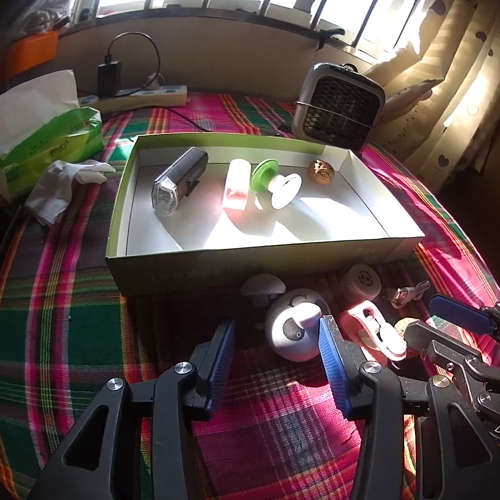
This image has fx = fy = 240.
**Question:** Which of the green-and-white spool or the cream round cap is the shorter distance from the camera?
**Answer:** cream round cap

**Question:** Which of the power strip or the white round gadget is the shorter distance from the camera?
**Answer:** white round gadget

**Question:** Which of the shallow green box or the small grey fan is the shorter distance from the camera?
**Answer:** shallow green box

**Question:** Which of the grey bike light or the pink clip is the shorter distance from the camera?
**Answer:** pink clip

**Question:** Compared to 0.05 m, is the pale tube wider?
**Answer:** no

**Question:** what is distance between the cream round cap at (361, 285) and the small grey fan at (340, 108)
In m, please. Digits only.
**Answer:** 0.254

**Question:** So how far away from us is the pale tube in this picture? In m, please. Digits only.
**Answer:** 0.173

